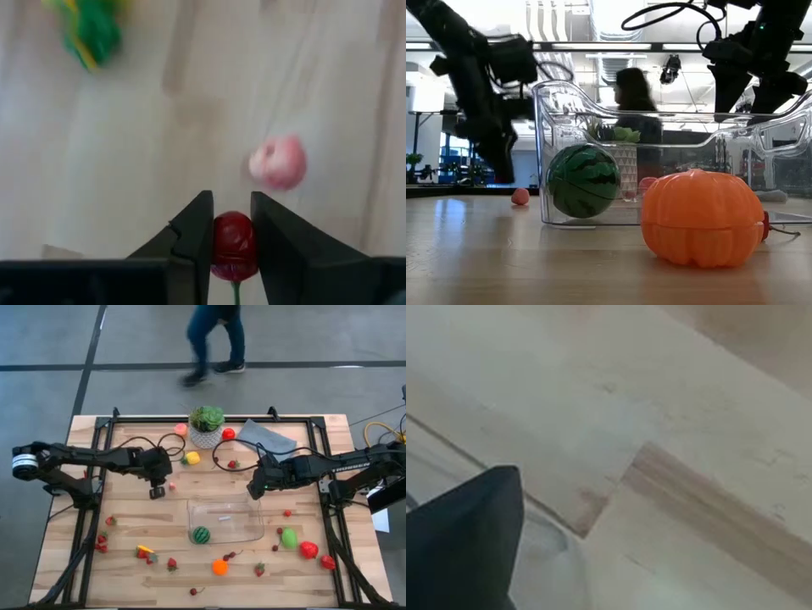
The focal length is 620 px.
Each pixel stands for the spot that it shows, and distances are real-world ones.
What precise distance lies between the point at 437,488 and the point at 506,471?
0.150 m

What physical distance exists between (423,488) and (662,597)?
0.099 metres

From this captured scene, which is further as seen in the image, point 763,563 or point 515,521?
point 763,563

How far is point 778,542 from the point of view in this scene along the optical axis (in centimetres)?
22.4

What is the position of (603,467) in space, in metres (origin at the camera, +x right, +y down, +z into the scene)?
(-0.001, 0.003, 0.236)

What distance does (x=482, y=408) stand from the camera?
245 millimetres

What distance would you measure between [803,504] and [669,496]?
49 millimetres

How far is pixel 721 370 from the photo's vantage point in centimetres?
22.8

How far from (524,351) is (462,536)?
16.5 cm

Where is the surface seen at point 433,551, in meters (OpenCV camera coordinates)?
(-0.021, 0.011, 0.080)

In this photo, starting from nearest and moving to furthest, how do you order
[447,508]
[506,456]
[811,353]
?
[447,508] < [811,353] < [506,456]

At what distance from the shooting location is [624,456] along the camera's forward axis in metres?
0.235

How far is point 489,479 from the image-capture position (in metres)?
0.103

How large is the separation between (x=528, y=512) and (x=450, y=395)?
2.14 inches

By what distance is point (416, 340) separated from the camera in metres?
0.251

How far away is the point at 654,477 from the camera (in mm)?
233

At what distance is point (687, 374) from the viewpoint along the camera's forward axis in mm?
231

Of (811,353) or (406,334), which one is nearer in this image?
(811,353)

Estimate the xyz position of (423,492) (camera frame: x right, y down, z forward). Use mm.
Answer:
(-69, 13, 249)

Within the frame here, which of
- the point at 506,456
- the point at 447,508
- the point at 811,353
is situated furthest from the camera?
the point at 506,456

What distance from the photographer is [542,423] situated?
24.1cm

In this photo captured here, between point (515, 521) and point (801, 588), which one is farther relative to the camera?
point (801, 588)

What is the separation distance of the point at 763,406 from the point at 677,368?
0.115 ft
